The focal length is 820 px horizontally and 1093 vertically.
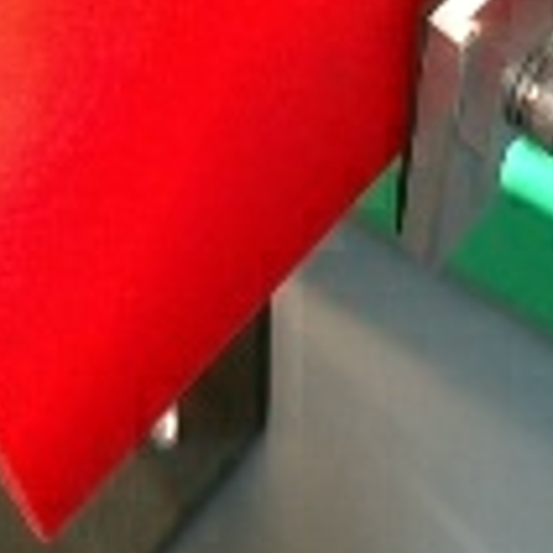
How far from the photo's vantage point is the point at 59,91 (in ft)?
0.345

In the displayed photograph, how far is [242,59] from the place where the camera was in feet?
0.370

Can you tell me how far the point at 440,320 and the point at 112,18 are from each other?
249 mm

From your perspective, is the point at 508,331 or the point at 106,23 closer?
the point at 106,23

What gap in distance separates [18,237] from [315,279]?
9.93 inches

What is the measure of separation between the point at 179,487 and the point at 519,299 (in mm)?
150

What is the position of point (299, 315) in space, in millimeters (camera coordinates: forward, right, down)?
(338, 10, 12)

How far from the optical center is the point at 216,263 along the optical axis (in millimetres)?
116

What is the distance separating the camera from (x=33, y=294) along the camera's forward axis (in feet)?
0.331

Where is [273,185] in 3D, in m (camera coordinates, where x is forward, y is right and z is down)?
(0.119, 0.000, -0.010)

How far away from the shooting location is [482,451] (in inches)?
12.18

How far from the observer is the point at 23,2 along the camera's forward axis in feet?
0.366

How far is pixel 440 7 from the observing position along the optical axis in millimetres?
118

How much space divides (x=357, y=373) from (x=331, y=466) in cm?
3.4

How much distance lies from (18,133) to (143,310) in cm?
2.3

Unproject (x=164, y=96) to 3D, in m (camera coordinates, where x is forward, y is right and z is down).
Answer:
(0.108, -0.015, -0.018)

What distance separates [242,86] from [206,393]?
0.679ft

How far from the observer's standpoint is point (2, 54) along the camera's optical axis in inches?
4.21

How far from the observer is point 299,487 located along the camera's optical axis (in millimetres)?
301
